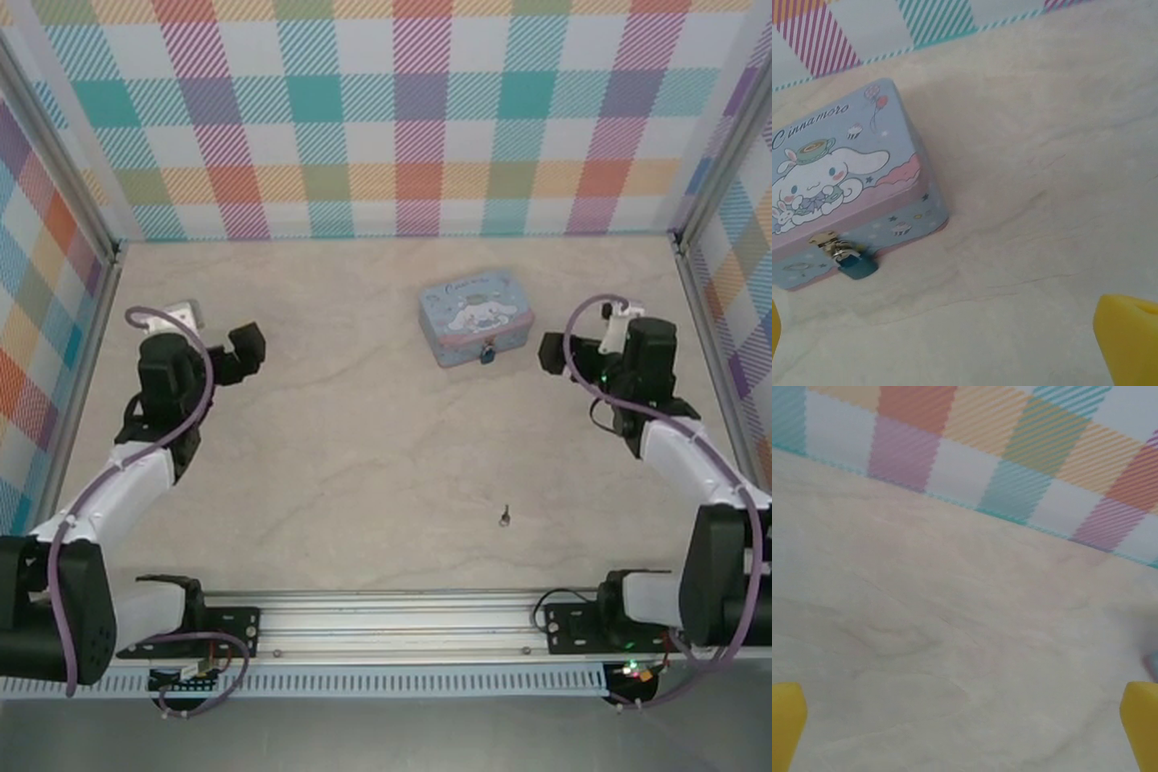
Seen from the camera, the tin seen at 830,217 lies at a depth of 222 mm.
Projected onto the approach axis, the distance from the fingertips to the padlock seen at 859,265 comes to 137 mm.
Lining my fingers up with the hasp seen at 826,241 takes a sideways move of 79 mm left.
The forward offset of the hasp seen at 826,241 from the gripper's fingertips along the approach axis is 125 mm.
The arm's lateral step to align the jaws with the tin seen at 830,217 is 73 mm left.
